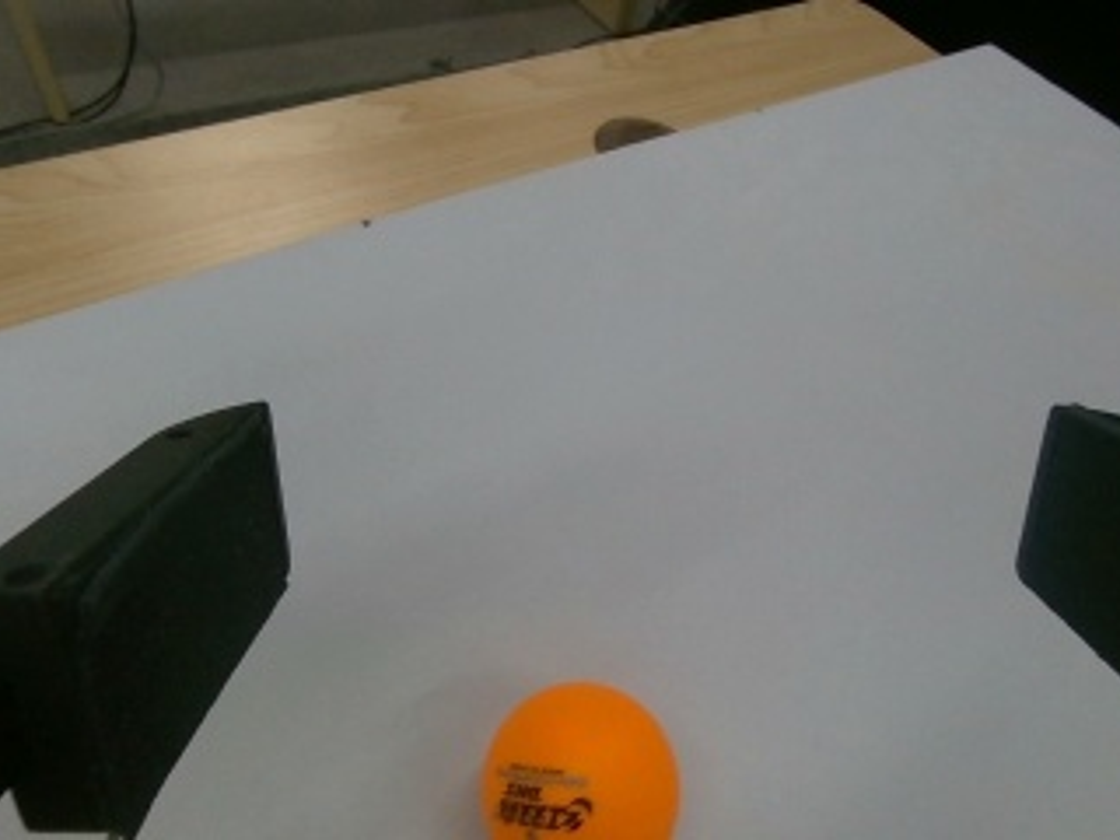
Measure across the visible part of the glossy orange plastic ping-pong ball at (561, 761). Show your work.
Physical size ~ 3.6 cm
Edges: (488, 761), (673, 761)
Apparent size = 673 - 488 = 185 px
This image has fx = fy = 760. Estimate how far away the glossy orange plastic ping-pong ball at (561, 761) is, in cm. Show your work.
Depth = focal length * physical size / apparent size = 760 * 3.6 / 185 = 14.8 cm
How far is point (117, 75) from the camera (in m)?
1.283
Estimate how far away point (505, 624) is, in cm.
19.4
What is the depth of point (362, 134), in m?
0.332
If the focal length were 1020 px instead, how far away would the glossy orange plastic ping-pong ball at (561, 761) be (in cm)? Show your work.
Depth = focal length * physical size / apparent size = 1020 * 3.6 / 185 = 19.8 cm
